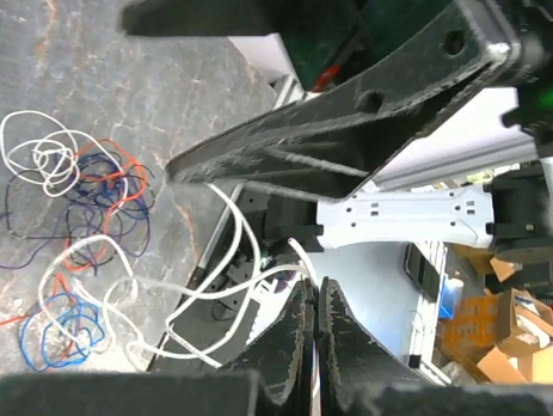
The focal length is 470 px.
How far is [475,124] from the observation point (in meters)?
0.76

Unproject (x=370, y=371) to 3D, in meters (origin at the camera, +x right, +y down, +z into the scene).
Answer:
(0.016, 0.027, 0.076)

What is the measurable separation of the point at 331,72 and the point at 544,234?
35.1cm

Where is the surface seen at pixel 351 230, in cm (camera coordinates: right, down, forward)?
(8.4, 2.5, 51.5)

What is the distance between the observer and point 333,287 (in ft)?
0.44

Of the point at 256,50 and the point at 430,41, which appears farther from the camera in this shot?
the point at 256,50

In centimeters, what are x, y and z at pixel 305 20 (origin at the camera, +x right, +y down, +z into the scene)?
(1.4, -8.6, 21.8)

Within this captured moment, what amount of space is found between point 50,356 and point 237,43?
0.51 m

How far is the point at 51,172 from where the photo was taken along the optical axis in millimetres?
499

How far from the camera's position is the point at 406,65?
154mm

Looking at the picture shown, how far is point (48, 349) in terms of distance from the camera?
0.46 m

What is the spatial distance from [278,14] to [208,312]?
43.6 centimetres

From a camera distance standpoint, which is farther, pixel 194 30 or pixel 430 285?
pixel 430 285

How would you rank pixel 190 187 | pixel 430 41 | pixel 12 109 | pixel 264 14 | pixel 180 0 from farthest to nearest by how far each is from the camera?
pixel 190 187 > pixel 12 109 > pixel 264 14 > pixel 180 0 > pixel 430 41

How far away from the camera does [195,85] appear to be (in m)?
0.66

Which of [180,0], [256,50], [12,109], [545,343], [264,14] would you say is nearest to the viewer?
[180,0]

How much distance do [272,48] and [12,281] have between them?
0.51 meters

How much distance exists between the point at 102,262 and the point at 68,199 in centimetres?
7.4

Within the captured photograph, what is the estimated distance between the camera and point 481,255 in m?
2.96

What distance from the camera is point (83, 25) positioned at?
0.56 metres

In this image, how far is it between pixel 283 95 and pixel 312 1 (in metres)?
0.58

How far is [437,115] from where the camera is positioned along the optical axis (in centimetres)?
16.3

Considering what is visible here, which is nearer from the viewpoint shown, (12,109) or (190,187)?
(12,109)
